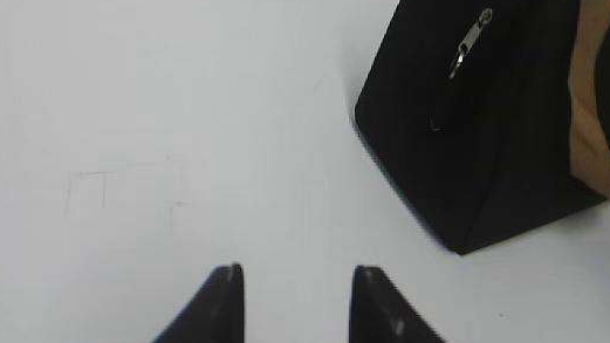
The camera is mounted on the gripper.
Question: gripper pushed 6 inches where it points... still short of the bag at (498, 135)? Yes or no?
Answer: yes

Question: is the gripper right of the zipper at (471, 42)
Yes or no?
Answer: no

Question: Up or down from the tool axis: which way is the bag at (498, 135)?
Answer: It's down.

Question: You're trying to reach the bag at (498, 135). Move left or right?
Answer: That's right.

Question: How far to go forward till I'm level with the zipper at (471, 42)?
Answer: That'd be 246 millimeters.

